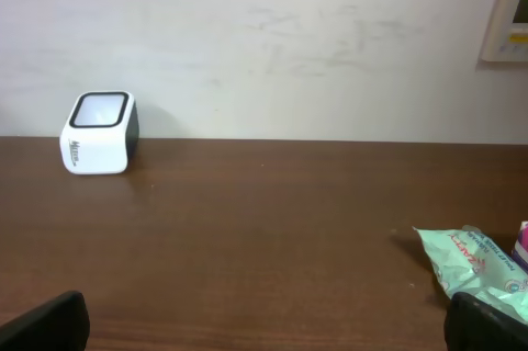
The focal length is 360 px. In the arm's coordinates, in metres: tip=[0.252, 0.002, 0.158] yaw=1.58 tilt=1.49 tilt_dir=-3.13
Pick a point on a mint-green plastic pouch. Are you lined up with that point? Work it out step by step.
Mint-green plastic pouch: at (476, 270)
Spot straight below the gripper: below the image
Offset right in the image ≈ 0.179 m
Offset up in the image ≈ 0.158 m
Image right, in the arm's axes = (cos(yaw), sin(yaw)) = (cos(1.58), sin(1.58)) = (-0.009, 1.000)
Image up, in the arm's axes = (-sin(yaw), cos(yaw)) = (-1.000, -0.009)
Move = offset right * image right + offset up * image up = 0.179 * (-0.009, 1.000) + 0.158 * (-1.000, -0.009) = (-0.160, 0.178) m
New position = tip + move = (0.252, 0.002) + (-0.160, 0.178) = (0.092, 0.180) m
Length of the move = sqrt((-0.160)^2 + 0.178^2) = 0.239 m
Lined up (within 0.02 m)? 0.239 >= 0.02, so no
